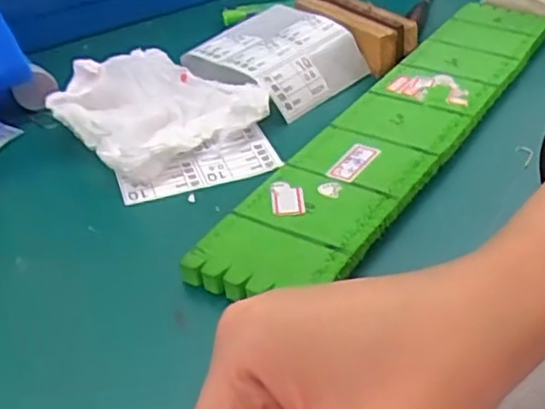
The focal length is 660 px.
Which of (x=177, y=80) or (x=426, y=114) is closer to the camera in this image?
(x=426, y=114)

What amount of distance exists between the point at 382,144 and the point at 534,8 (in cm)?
23.6

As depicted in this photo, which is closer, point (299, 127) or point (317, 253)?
point (317, 253)

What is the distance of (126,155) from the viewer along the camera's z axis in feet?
1.179

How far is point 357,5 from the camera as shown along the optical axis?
0.475m

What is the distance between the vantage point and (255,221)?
311mm

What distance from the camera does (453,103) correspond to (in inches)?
15.41

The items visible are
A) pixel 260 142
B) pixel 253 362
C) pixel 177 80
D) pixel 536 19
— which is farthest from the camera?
pixel 536 19

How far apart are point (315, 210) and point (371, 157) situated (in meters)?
0.055

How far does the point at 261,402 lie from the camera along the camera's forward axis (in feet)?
0.565

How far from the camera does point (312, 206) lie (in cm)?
31.8

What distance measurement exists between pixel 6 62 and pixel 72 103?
0.053 m

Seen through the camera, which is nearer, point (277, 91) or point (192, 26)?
point (277, 91)

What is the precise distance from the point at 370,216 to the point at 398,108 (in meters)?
0.106

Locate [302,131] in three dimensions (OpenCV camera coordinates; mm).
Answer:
(19, -44, 406)

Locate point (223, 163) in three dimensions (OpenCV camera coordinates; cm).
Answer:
(-2.6, -2.3, 37.8)

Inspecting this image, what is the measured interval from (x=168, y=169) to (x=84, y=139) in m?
0.053

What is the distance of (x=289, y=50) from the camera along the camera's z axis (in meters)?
0.431

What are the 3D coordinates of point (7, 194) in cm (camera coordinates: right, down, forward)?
(-13.6, -0.4, 37.4)

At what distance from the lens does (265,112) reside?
1.287ft

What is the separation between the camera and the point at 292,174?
1.120 feet

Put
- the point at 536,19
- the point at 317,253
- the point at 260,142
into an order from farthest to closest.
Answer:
the point at 536,19 → the point at 260,142 → the point at 317,253

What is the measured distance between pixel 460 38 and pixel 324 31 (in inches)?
3.91
